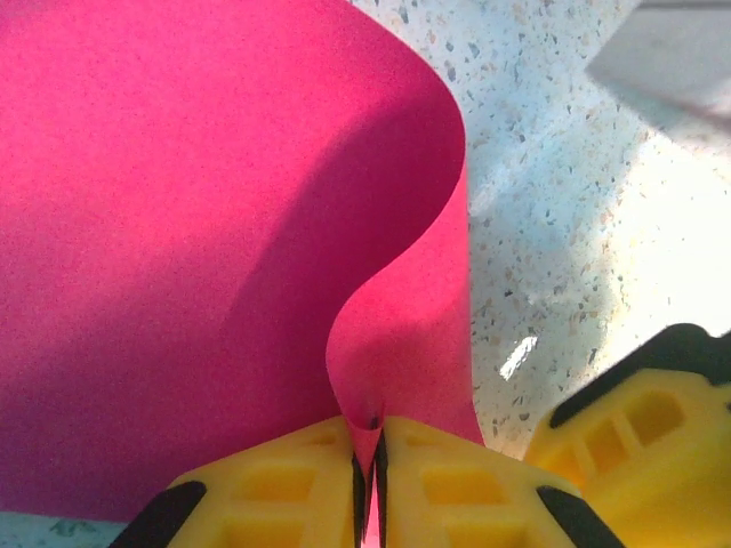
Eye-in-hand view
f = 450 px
Left or right: where is the paper at <234, 208> relative to the jaws? Reply in plain English.
Answer:
For the paper at <234, 208>, it's left.
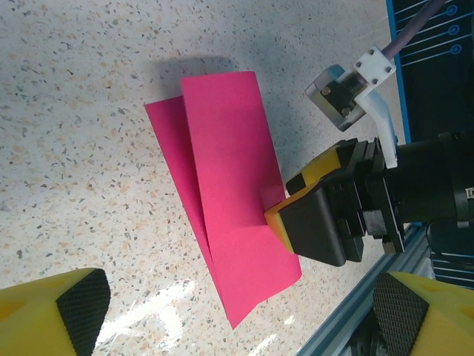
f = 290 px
Left or right: where is the paper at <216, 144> relative to the jaws? Reply in plain English.
Answer:
For the paper, it's left.
